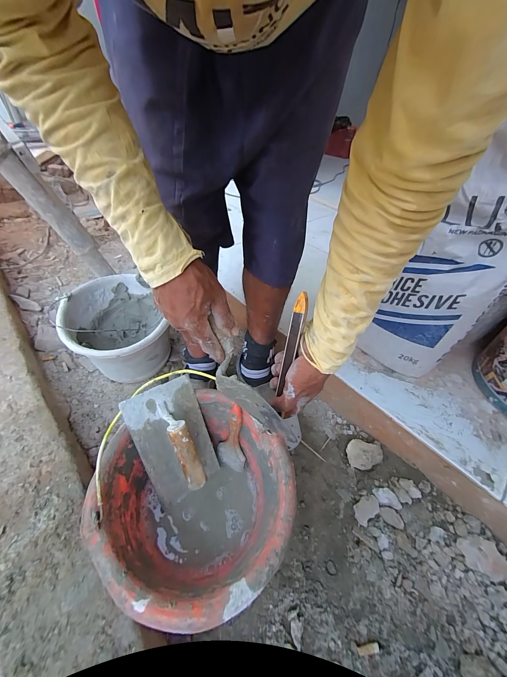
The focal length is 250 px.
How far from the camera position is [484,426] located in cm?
53.2

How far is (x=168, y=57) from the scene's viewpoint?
316mm

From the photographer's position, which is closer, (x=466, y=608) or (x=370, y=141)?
(x=370, y=141)

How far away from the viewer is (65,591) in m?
0.34

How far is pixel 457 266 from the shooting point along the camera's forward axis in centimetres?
42.9

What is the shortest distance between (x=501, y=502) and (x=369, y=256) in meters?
0.51

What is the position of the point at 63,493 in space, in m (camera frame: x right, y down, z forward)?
(-0.312, 0.254, 0.414)

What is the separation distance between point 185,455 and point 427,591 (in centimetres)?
49.2

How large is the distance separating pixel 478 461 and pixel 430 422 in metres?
0.09

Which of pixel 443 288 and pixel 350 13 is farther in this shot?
pixel 443 288

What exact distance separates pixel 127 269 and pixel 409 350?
40.37 inches

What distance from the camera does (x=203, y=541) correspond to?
422 millimetres

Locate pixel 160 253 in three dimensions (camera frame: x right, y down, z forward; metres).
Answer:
(-0.104, -0.095, 0.282)

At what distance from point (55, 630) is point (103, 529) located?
0.14m

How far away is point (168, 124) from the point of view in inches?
13.65

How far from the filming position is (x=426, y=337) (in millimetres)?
520

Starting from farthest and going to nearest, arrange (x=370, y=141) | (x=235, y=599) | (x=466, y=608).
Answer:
(x=466, y=608) → (x=235, y=599) → (x=370, y=141)

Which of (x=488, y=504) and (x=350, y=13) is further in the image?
(x=488, y=504)

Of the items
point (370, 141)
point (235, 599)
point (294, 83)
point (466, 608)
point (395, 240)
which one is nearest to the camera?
point (370, 141)

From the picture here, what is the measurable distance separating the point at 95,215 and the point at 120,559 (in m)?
1.60

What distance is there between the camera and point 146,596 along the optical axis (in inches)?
10.87

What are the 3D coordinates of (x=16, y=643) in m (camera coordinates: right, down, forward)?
(-0.286, 0.368, 0.305)

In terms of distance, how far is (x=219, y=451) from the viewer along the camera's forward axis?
51.0 centimetres
